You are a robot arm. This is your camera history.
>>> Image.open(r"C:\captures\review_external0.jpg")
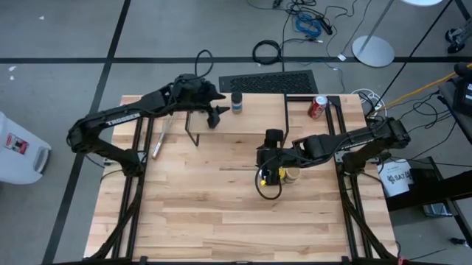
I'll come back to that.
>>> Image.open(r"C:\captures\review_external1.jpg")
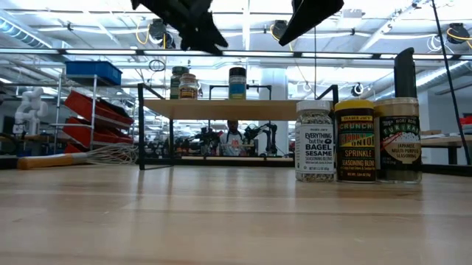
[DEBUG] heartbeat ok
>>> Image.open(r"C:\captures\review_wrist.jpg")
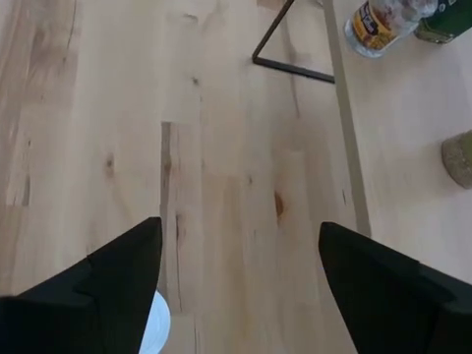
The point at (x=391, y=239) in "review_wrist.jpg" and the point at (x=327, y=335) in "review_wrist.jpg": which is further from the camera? Out of the point at (x=391, y=239) in "review_wrist.jpg" and the point at (x=327, y=335) in "review_wrist.jpg", the one further from the camera is the point at (x=327, y=335) in "review_wrist.jpg".
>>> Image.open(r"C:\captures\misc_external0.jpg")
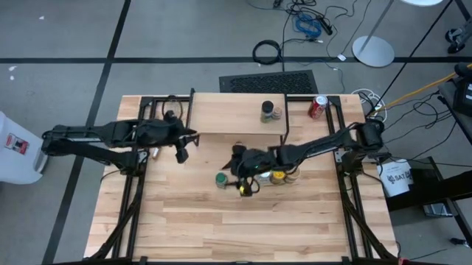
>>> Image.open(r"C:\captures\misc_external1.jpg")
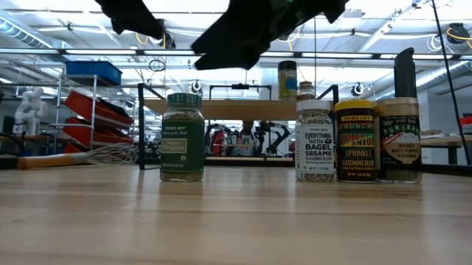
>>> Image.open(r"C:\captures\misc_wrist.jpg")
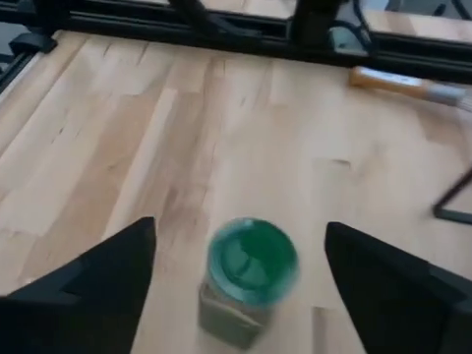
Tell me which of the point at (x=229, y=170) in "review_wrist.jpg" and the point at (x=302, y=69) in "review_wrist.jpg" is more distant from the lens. Measured from the camera, the farther of the point at (x=229, y=170) in "review_wrist.jpg" and the point at (x=302, y=69) in "review_wrist.jpg" is the point at (x=302, y=69) in "review_wrist.jpg".
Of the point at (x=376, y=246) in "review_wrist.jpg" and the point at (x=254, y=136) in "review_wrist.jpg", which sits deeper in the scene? Measured from the camera, the farther of the point at (x=376, y=246) in "review_wrist.jpg" and the point at (x=254, y=136) in "review_wrist.jpg" is the point at (x=254, y=136) in "review_wrist.jpg".
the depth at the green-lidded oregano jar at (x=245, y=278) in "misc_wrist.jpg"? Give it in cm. From the lens, the green-lidded oregano jar at (x=245, y=278) in "misc_wrist.jpg" is about 15.0cm away.
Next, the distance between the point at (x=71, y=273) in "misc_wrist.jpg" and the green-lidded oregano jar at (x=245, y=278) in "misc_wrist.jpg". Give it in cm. From the point at (x=71, y=273) in "misc_wrist.jpg" to the green-lidded oregano jar at (x=245, y=278) in "misc_wrist.jpg" it is 9.8cm.
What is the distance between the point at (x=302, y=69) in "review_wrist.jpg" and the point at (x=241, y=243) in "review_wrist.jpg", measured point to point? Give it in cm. The point at (x=241, y=243) in "review_wrist.jpg" lies at a distance from the point at (x=302, y=69) in "review_wrist.jpg" of about 26.3cm.
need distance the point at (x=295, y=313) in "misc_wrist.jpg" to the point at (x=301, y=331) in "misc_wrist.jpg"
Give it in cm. The point at (x=301, y=331) in "misc_wrist.jpg" lies at a distance from the point at (x=295, y=313) in "misc_wrist.jpg" of about 1.3cm.
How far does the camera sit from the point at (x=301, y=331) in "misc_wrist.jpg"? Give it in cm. The z-distance from the camera to the point at (x=301, y=331) in "misc_wrist.jpg" is 23.7cm.
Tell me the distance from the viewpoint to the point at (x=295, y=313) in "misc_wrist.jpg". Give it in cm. The image puts the point at (x=295, y=313) in "misc_wrist.jpg" at a depth of 24.5cm.
